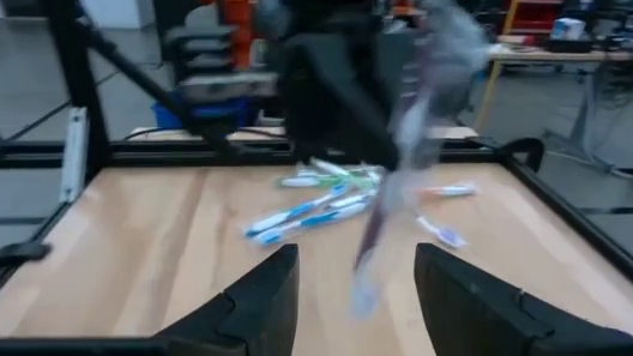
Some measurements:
Operator: The surface at (208, 163) — depth (inches)? Number only.
Robot: 26.9
Operator: The surface at (77, 289) — depth (inches)? Number only.
Robot: 16.4
Operator: The surface at (312, 200) — depth (inches)? Number only.
Robot: 23.0
Operator: The surface at (588, 144) — depth (inches)? Number only.
Robot: 107.4
Operator: The surface at (145, 133) — depth (inches)? Number only.
Robot: 30.6
Operator: The surface at (522, 121) — depth (inches)? Number only.
Robot: 132.2
Operator: Straight-line distance, the surface at (145, 133) to the surface at (312, 200) (inches)? Number only.
Robot: 16.0
